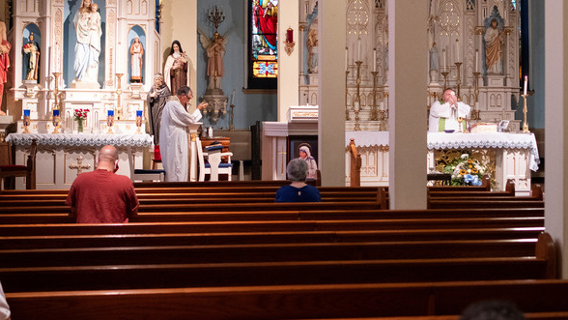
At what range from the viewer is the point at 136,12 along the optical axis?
57.3ft

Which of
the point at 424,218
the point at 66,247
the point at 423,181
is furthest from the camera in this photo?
the point at 423,181

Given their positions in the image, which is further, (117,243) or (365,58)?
(365,58)

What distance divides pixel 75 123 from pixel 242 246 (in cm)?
1266

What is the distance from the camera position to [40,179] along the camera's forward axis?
15.9 meters

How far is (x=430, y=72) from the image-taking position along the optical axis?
62.7 ft

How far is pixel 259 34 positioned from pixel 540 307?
16.7 metres

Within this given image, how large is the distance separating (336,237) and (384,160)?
404 inches

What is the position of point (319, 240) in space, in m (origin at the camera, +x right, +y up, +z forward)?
(0.22, -0.50, 5.72)

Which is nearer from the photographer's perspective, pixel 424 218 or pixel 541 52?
pixel 424 218

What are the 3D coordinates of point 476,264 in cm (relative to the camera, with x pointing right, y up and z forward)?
(95, -52, 446)

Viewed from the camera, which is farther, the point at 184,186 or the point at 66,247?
the point at 184,186

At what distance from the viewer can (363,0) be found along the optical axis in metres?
18.7

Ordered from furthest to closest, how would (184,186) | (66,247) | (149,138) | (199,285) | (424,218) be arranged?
1. (149,138)
2. (184,186)
3. (424,218)
4. (66,247)
5. (199,285)

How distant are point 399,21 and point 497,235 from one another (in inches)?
133

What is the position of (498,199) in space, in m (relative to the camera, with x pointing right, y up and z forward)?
(2.01, -0.37, 8.40)

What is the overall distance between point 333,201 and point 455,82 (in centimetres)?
1145

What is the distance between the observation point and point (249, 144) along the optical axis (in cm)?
1954

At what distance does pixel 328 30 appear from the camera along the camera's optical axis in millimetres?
11584

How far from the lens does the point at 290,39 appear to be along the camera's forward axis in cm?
1635

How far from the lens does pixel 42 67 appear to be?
17408mm

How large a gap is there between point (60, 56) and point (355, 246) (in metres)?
13.2

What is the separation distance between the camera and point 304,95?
1870 cm
